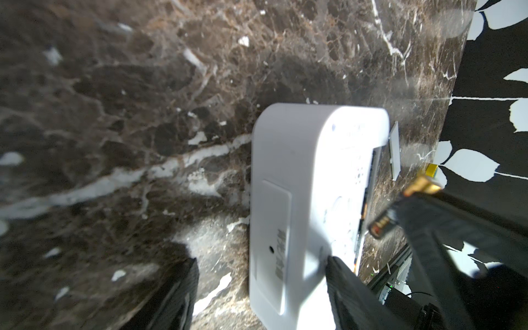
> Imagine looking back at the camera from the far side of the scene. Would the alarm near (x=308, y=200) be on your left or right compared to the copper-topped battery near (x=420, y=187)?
Right
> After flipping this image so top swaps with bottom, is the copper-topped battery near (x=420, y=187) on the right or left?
Right
